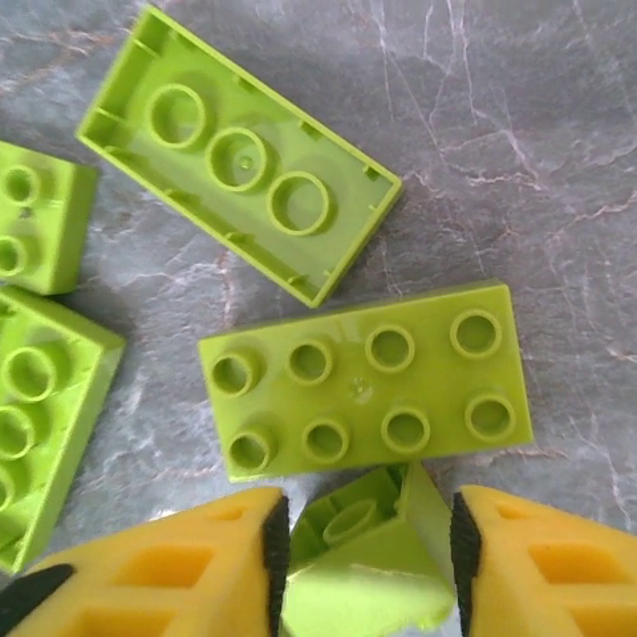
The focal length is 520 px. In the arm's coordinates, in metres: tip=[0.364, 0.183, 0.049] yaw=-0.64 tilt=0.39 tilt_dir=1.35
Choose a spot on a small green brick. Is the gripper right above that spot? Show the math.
Small green brick: pixel (370, 577)
Spot straight below the gripper: (380, 483)
Offset right in the picture: about 0.000 m
Offset up in the picture: about -0.015 m
Picture right, in the arm's axes = (cos(yaw), sin(yaw)) = (cos(-0.64), sin(-0.64)) = (0.802, -0.597)
Picture up, in the arm's axes = (-sin(yaw), cos(yaw)) = (0.597, 0.802)
Move = offset right * picture right + offset up * picture up = 0.000 * (0.802, -0.597) + (-0.015) * (0.597, 0.802) = (-0.009, -0.012) m
Target = tip + move = (0.364, 0.183) + (-0.009, -0.012) = (0.355, 0.171) m
Distance to move = sqrt((-0.009)^2 + (-0.012)^2) = 0.015 m
Lined up (within 0.02 m)? 0.015 < 0.02, so yes
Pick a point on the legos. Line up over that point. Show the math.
Legos: pixel (364, 385)
Spot straight below the gripper: (380, 483)
Offset right in the picture: about -0.003 m
Offset up in the picture: about 0.020 m
Picture right, in the arm's axes = (cos(yaw), sin(yaw)) = (cos(-0.64), sin(-0.64)) = (0.802, -0.597)
Picture up, in the arm's axes = (-sin(yaw), cos(yaw)) = (0.597, 0.802)
Move = offset right * picture right + offset up * picture up = -0.003 * (0.802, -0.597) + 0.020 * (0.597, 0.802) = (0.010, 0.018) m
Target = tip + move = (0.364, 0.183) + (0.010, 0.018) = (0.374, 0.201) m
Distance to move = sqrt(0.010^2 + 0.018^2) = 0.021 m
Lined up before the move (within 0.02 m)? 0.021 >= 0.02, so no
